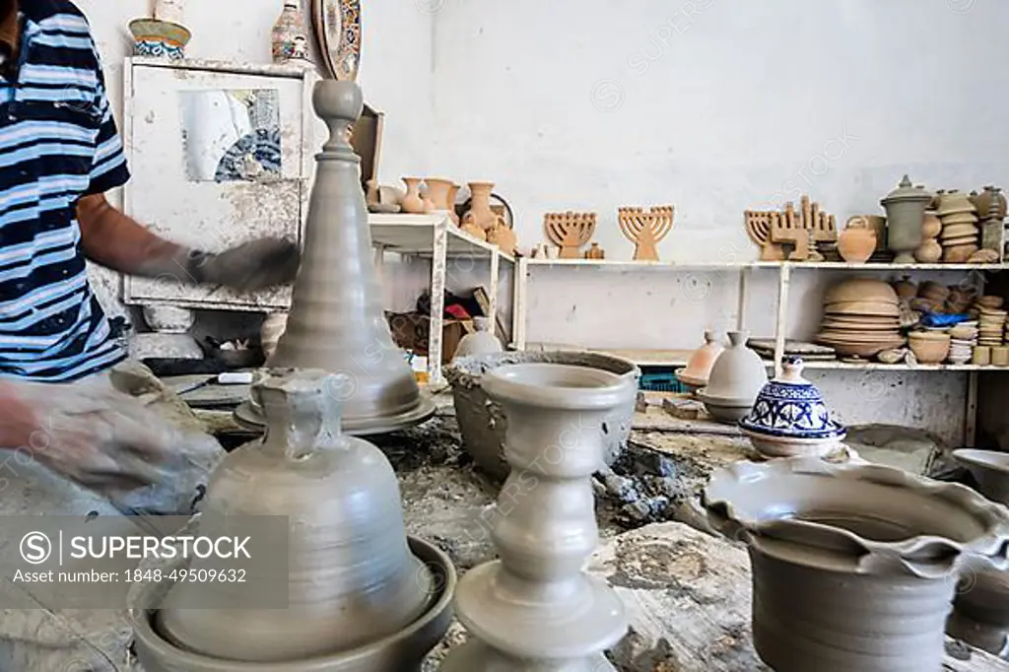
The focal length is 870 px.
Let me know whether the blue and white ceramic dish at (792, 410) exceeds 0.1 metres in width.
yes
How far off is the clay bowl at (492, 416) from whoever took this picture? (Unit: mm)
The camera sees the clay bowl at (492, 416) at a depth of 1082 millimetres.
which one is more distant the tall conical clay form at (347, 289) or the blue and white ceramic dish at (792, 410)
Looking at the tall conical clay form at (347, 289) and the blue and white ceramic dish at (792, 410), the one further back is the blue and white ceramic dish.
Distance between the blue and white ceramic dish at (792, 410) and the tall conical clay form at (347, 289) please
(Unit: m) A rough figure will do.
Straight-line distance, the blue and white ceramic dish at (792, 410) to the tall conical clay form at (347, 289): 0.66 metres.
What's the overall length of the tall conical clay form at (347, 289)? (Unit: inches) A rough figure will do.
Tip to tip, the tall conical clay form at (347, 289) measures about 17 inches.
